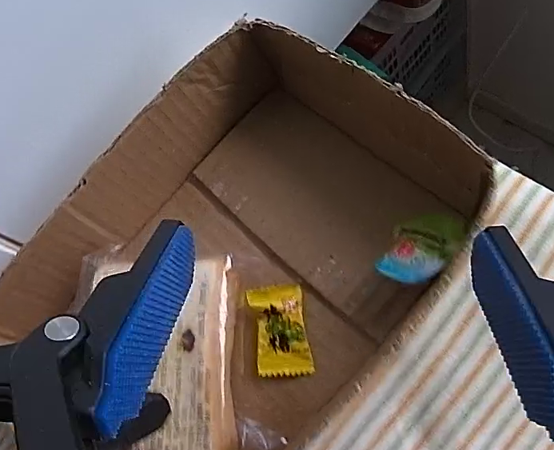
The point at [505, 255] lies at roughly 0.096m from the camera.
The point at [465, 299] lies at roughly 0.232m from the camera.
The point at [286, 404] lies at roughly 0.243m from the camera.
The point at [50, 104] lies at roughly 0.270m from the camera.
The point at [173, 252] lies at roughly 0.108m from the camera.
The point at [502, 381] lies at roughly 0.215m from the camera.
